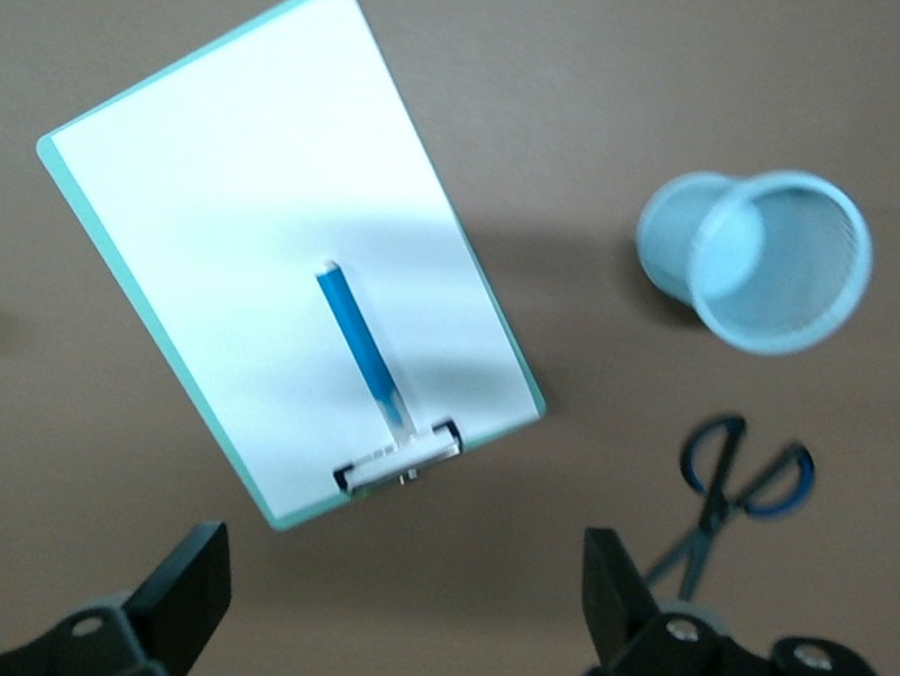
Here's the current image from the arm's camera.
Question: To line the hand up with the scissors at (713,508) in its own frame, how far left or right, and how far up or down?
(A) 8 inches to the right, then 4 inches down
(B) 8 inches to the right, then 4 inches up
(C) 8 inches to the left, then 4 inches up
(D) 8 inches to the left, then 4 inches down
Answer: A

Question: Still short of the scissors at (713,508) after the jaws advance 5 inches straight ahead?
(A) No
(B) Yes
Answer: B

